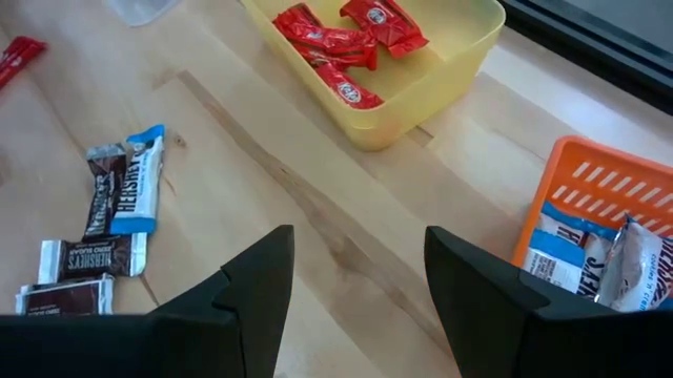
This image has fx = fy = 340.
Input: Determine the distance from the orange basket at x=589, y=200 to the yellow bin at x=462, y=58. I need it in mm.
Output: roughly 117 millimetres
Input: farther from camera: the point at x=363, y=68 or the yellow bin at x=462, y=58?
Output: the point at x=363, y=68
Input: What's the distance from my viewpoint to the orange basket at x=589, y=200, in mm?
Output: roughly 208 millimetres
